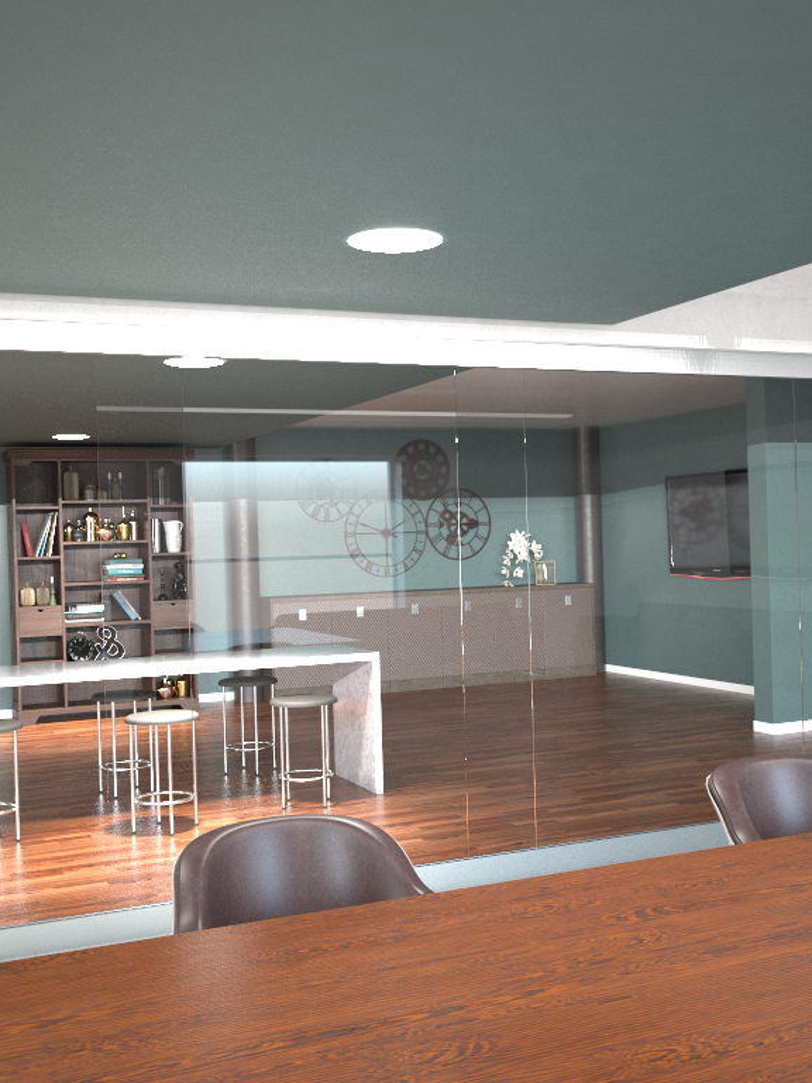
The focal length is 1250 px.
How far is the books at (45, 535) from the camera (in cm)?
921.8
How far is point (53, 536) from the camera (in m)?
9.202
